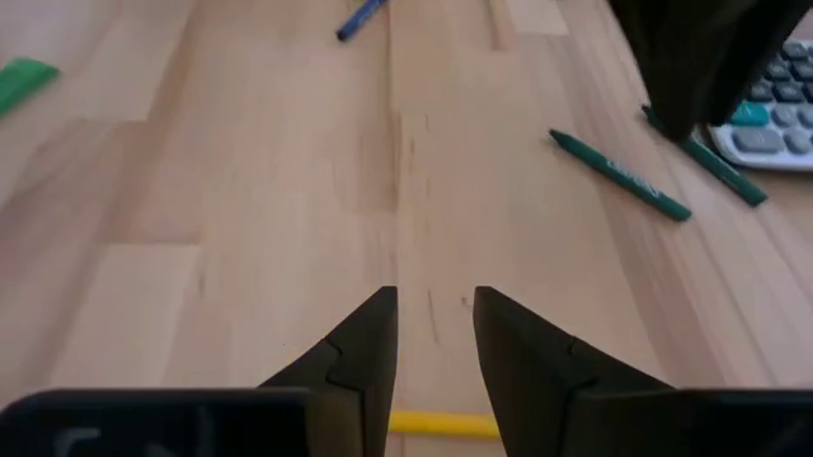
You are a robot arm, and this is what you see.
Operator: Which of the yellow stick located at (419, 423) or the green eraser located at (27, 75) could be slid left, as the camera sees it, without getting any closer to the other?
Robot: The green eraser
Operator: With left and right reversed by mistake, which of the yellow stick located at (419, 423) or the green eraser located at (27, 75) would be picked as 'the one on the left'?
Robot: The yellow stick
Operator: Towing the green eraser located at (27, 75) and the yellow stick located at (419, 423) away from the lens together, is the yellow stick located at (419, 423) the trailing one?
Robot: Yes
